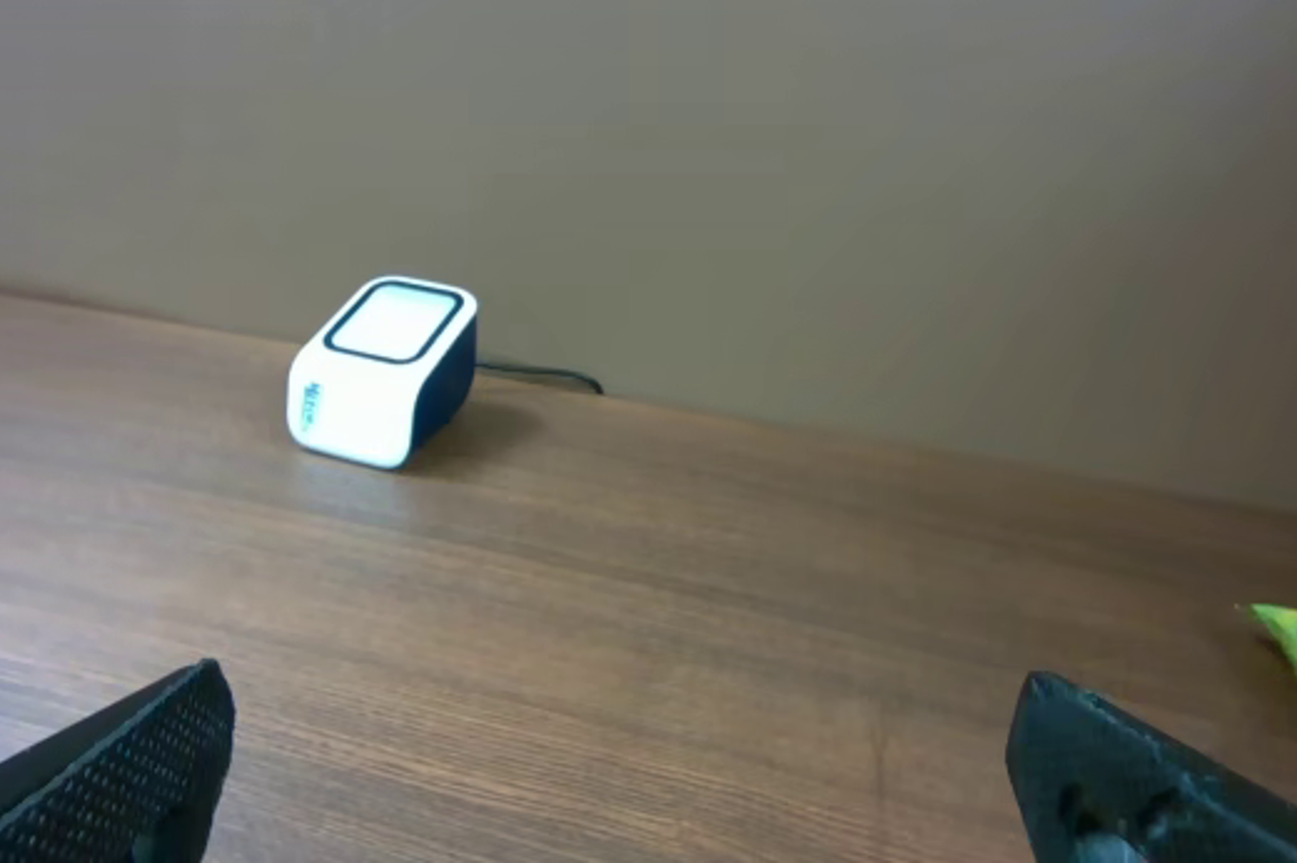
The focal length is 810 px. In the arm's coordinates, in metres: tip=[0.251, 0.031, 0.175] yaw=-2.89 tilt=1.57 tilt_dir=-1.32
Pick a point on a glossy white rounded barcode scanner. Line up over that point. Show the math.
Glossy white rounded barcode scanner: pixel (382, 372)
Going straight down, the gripper lands: below the image
Offset right in the image ≈ -0.135 m
Offset up in the image ≈ 0.389 m
Image right, in the arm's axes = (cos(yaw), sin(yaw)) = (cos(-2.89), sin(-2.89)) = (-0.969, -0.249)
Image up, in the arm's axes = (-sin(yaw), cos(yaw)) = (0.249, -0.969)
Move = offset right × image right + offset up × image up = -0.135 × (-0.969, -0.249) + 0.389 × (0.249, -0.969) = (0.228, -0.343) m
Target = tip + move = (0.251, 0.031) + (0.228, -0.343) = (0.479, -0.312) m
Length of the move = √(0.228² + (-0.343)²) = 0.412 m
Lined up already (within 0.02 m)? 0.412 ≥ 0.02, so no
